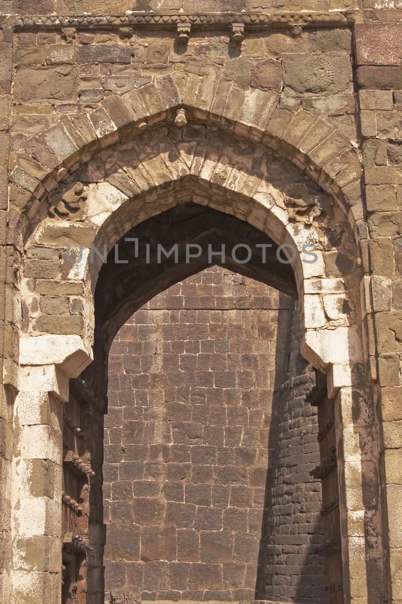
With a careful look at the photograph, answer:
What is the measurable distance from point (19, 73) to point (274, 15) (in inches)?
70.3

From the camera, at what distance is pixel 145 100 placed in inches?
259

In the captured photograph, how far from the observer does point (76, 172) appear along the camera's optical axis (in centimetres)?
670

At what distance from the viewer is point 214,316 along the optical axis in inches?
588

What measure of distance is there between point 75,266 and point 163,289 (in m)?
2.94

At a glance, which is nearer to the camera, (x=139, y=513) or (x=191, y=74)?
(x=191, y=74)

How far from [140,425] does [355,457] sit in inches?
329

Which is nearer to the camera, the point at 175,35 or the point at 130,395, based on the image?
the point at 175,35

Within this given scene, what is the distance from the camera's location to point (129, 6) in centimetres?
670

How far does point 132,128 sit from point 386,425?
256 centimetres

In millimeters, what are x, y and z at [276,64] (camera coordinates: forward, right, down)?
(6682, 514, -1612)

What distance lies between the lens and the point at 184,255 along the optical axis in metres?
9.36

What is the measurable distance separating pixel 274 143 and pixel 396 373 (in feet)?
5.72

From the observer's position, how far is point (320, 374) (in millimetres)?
7620

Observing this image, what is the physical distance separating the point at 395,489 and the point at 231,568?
823cm

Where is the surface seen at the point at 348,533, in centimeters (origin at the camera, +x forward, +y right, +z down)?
(611, 89, 140)

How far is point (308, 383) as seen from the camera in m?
13.7

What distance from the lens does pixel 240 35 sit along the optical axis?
665 centimetres

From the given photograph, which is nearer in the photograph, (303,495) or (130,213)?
(130,213)

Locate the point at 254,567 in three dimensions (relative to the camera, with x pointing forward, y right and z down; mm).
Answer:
(13801, 734, 3631)

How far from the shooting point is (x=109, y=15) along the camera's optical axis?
6667mm
